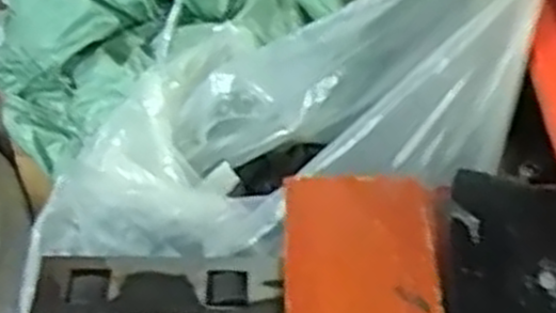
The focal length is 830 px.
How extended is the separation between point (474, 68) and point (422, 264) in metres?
0.163

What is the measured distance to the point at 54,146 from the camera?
1.271m

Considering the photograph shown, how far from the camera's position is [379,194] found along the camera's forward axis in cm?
69.6

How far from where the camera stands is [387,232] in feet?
2.192

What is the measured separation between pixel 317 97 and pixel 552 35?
286 millimetres

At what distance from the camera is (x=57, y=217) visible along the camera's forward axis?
92.8 cm

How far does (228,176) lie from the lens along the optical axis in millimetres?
974

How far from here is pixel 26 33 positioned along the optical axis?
4.012 ft

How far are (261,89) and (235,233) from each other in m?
0.180

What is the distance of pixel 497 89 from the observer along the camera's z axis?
691mm

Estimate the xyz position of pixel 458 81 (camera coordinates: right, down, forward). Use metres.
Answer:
(0.145, -0.061, 0.682)

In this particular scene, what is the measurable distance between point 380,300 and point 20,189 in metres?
1.094

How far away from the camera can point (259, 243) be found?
76.0 centimetres

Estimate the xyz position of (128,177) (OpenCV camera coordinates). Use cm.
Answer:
(-16.6, 2.4, 90.6)

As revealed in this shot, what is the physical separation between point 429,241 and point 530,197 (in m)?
0.099

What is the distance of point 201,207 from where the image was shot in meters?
0.921

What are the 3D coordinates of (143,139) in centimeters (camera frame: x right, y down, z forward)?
(-15.1, -1.9, 91.7)

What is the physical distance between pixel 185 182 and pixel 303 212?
0.252 metres

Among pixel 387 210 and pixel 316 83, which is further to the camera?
pixel 316 83
